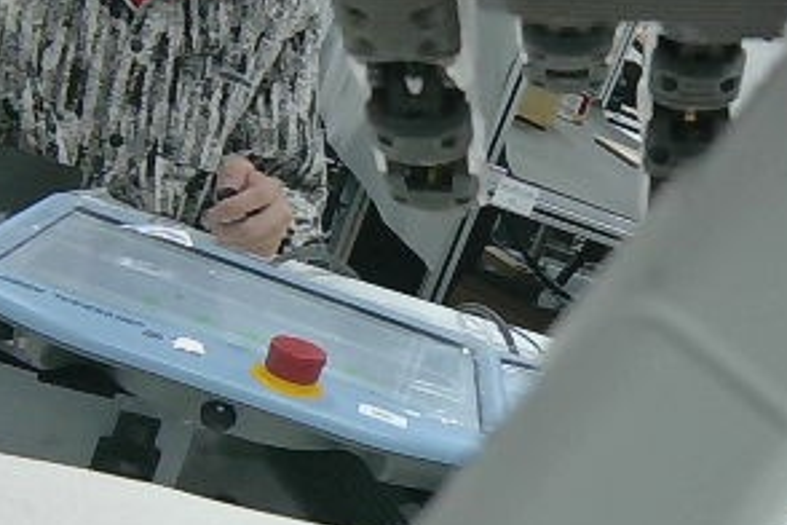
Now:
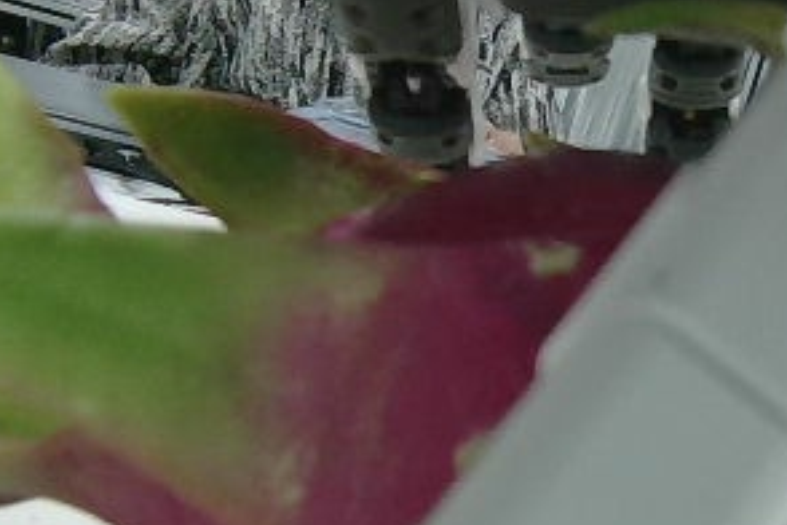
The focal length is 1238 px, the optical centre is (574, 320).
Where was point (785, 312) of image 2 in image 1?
moved
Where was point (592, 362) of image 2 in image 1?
moved
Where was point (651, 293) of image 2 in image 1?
moved
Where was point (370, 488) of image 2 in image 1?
out of view
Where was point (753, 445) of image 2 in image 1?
moved
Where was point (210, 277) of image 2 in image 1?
out of view
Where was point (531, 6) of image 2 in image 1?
on the gripper
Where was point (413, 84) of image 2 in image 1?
on the gripper
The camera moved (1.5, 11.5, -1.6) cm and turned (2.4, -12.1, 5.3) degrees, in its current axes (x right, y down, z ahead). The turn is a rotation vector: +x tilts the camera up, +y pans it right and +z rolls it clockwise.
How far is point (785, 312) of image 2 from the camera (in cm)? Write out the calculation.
In image 1: it moved, so can't triangulate
Depth by eye ≈ 6.8 cm
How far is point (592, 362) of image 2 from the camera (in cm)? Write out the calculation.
In image 1: it moved, so can't triangulate
Depth by eye ≈ 7.1 cm
